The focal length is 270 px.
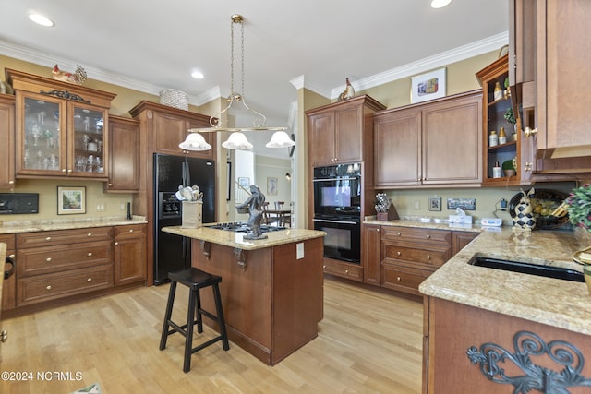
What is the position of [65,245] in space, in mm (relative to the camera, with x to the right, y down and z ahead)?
(-2581, 548, 2973)

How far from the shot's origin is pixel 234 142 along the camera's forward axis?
253 centimetres

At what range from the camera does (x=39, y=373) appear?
185cm

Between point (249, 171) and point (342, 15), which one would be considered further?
point (249, 171)

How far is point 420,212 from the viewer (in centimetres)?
355

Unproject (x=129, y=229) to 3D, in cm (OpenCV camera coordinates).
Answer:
(-216, 42, 346)

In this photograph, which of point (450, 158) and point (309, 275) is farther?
point (450, 158)

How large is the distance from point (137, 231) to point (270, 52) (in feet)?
9.34

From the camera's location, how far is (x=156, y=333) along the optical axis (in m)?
2.37

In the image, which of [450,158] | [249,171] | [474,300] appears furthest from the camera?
[249,171]

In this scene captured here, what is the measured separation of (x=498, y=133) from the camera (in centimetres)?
278

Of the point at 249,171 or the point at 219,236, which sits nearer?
the point at 219,236

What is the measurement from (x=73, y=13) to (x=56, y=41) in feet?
2.38

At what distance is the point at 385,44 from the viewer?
9.88 ft

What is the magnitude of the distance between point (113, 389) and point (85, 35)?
3.34 meters

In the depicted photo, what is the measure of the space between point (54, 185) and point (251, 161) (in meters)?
5.61

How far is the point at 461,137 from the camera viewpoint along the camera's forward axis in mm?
2975

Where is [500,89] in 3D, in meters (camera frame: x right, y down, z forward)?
(2.03, -1.07, 2.63)

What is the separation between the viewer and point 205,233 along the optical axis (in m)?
2.22

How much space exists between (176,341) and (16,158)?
2.66 meters

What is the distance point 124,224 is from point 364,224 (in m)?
3.08

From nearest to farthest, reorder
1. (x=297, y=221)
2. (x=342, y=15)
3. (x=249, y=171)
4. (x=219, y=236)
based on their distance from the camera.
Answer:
(x=219, y=236), (x=342, y=15), (x=297, y=221), (x=249, y=171)

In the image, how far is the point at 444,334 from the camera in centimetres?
91
